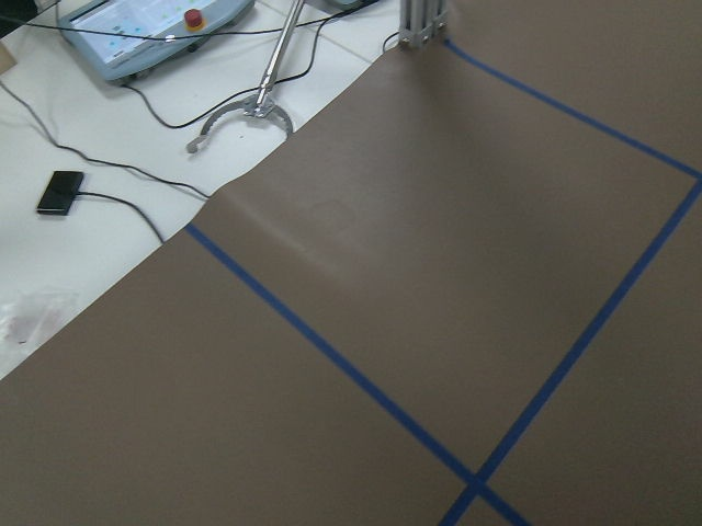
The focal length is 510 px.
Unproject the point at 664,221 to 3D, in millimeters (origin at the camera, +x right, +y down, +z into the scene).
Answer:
(326, -45, 529)

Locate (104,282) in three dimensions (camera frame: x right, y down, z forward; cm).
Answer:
(-31.2, 2.2, 64.5)

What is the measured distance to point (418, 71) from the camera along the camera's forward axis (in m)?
0.654

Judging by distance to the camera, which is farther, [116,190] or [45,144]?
[45,144]

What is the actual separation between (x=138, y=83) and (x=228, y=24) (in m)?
0.184

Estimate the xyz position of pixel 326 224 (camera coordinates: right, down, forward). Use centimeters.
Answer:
(-2.7, -4.5, 55.3)

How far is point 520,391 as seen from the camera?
457 mm

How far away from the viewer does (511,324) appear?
48.7 centimetres

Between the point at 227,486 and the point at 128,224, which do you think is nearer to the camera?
the point at 227,486

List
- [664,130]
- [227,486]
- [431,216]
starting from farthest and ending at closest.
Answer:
[664,130]
[431,216]
[227,486]

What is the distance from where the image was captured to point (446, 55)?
2.182 ft

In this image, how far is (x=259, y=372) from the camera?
479 millimetres

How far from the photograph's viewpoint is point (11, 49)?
0.867 metres

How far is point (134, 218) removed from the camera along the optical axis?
27.03 inches

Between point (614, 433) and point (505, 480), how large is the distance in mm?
105

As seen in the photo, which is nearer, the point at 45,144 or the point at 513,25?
the point at 513,25

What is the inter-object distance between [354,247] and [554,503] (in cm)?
29.5

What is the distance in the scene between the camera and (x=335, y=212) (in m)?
0.560

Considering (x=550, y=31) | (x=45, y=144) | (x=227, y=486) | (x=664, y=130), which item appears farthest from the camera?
(x=45, y=144)

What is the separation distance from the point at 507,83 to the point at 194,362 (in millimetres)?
492

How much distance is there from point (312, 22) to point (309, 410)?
66.8 centimetres

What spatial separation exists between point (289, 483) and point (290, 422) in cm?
5.1

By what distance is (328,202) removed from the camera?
1.860 ft
